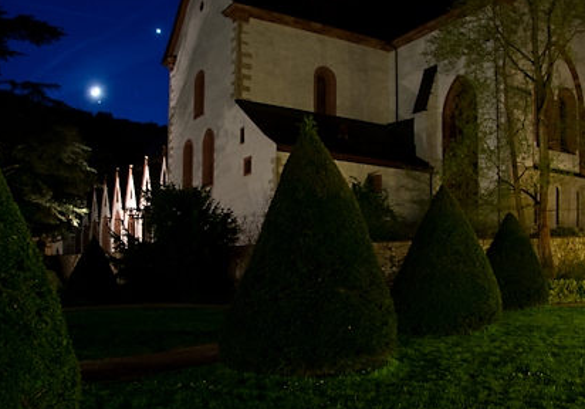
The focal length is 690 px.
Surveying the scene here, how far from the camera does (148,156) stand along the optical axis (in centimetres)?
4587

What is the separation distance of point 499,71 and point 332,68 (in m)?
10.1

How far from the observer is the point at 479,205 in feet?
74.3

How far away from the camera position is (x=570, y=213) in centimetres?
2846

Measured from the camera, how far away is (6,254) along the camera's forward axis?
4871 millimetres

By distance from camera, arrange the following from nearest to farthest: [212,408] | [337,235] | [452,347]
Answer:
[212,408]
[337,235]
[452,347]

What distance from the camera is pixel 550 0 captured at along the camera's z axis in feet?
71.0

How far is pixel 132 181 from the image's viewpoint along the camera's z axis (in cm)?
4577

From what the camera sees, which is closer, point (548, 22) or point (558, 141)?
point (548, 22)

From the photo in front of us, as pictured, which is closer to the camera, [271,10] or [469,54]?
[469,54]

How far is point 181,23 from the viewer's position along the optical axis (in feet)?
115

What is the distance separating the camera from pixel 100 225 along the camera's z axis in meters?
54.2

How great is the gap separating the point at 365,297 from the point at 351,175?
60.9 ft

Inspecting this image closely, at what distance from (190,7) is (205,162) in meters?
8.41

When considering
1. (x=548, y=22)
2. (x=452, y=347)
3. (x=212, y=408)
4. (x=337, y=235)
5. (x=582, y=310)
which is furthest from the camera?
(x=548, y=22)

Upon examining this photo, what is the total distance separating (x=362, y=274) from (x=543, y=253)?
13956 millimetres

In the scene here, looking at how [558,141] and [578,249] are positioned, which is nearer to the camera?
[578,249]

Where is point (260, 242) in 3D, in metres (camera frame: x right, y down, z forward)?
(-0.39, 0.45, 8.50)

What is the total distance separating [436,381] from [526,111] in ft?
54.5

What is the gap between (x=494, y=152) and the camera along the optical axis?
23143mm

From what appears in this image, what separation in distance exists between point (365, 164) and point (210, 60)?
934 cm

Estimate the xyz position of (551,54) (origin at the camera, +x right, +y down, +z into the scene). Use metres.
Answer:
(9.10, -5.28, 23.85)

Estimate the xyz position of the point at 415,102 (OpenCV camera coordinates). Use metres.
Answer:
(5.47, -4.54, 30.29)
